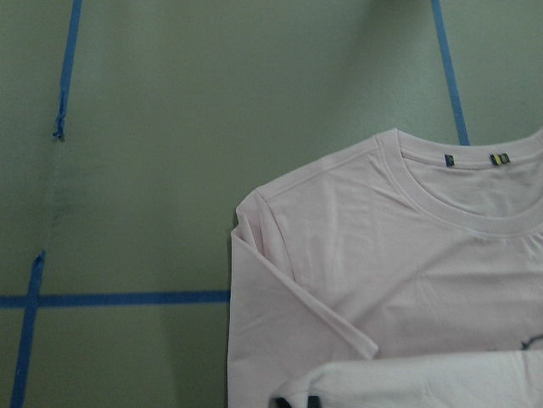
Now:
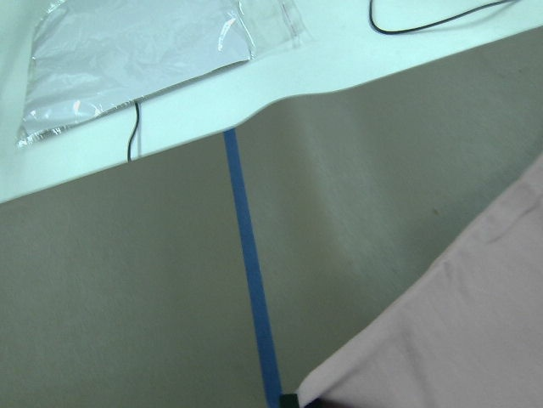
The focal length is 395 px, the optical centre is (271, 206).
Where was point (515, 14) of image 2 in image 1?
out of view
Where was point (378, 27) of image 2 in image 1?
out of view
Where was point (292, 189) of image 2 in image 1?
out of view
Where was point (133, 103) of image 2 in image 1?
out of view
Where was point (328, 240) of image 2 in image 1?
[126, 26]
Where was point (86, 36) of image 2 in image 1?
out of view
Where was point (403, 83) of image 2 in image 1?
out of view
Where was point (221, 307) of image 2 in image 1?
[49, 45]
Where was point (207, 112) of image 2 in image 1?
out of view
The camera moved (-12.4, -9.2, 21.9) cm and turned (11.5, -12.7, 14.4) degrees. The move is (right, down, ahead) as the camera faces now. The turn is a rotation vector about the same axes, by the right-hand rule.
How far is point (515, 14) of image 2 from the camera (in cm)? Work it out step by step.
In image 1: out of view, so can't triangulate
Depth by eye ≈ 44.2 cm
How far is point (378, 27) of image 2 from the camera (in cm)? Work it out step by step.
In image 1: out of view, so can't triangulate
Depth by eye ≈ 48.2 cm
